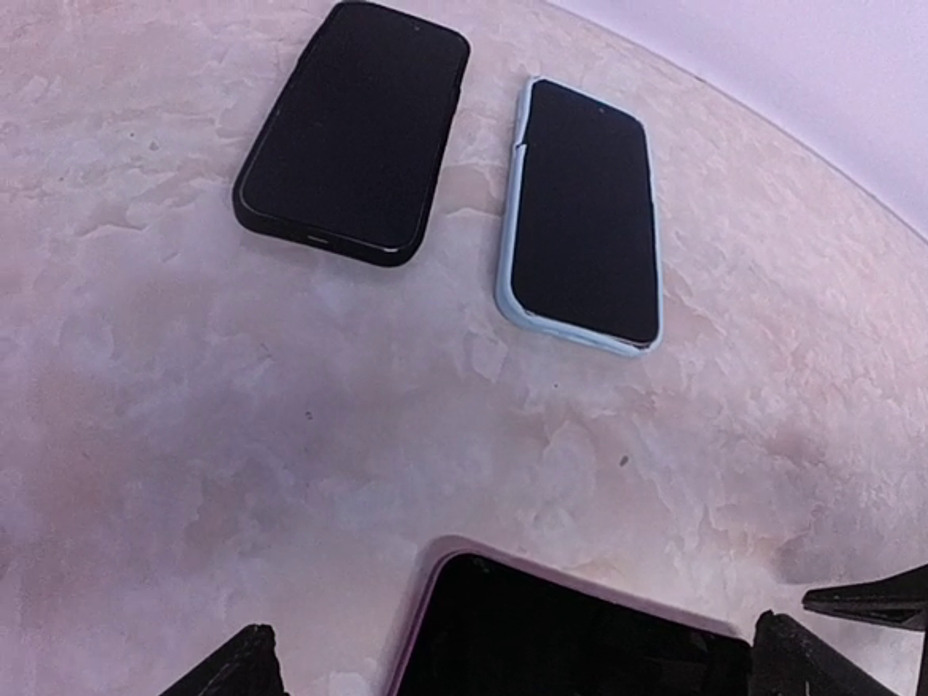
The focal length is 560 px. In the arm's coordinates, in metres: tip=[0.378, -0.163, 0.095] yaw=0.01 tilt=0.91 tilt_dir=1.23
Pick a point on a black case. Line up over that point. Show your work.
Black case: at (259, 221)
Spot straight below the gripper: (407, 630)
Error right in the image ≈ -0.066 m
Error up in the image ≈ 0.136 m
Image right, in the arm's axes = (cos(yaw), sin(yaw)) = (cos(0.01), sin(0.01)) = (1.000, 0.010)
Image up, in the arm's axes = (-sin(yaw), cos(yaw)) = (-0.010, 1.000)
Move = error right · image right + error up · image up = -0.066 · (1.000, 0.010) + 0.136 · (-0.010, 1.000) = (-0.067, 0.135) m
Target = tip + move = (0.378, -0.163) + (-0.067, 0.135) = (0.311, -0.028) m
Distance to move = √((-0.067)² + 0.135²) = 0.151 m
Lined up to begin with (within 0.02 m)? 0.151 ≥ 0.02, so no
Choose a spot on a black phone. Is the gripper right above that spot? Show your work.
Black phone: at (524, 666)
Spot straight below the gripper: (407, 630)
Error right in the image ≈ 0.040 m
Error up in the image ≈ -0.013 m
Image right, in the arm's axes = (cos(yaw), sin(yaw)) = (cos(0.01), sin(0.01)) = (1.000, 0.010)
Image up, in the arm's axes = (-sin(yaw), cos(yaw)) = (-0.010, 1.000)
Move = error right · image right + error up · image up = 0.040 · (1.000, 0.010) + (-0.013) · (-0.010, 1.000) = (0.040, -0.013) m
Target = tip + move = (0.378, -0.163) + (0.040, -0.013) = (0.418, -0.176) m
Distance to move = √(0.040² + (-0.013)²) = 0.042 m
Lined up (within 0.02 m)? 0.042 ≥ 0.02, so no
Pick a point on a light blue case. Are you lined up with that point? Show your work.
Light blue case: at (510, 305)
Spot straight below the gripper: (407, 630)
Error right in the image ≈ 0.033 m
Error up in the image ≈ 0.119 m
Image right, in the arm's axes = (cos(yaw), sin(yaw)) = (cos(0.01), sin(0.01)) = (1.000, 0.010)
Image up, in the arm's axes = (-sin(yaw), cos(yaw)) = (-0.010, 1.000)
Move = error right · image right + error up · image up = 0.033 · (1.000, 0.010) + 0.119 · (-0.010, 1.000) = (0.032, 0.119) m
Target = tip + move = (0.378, -0.163) + (0.032, 0.119) = (0.410, -0.044) m
Distance to move = √(0.032² + 0.119²) = 0.123 m
Lined up (within 0.02 m)? 0.123 ≥ 0.02, so no
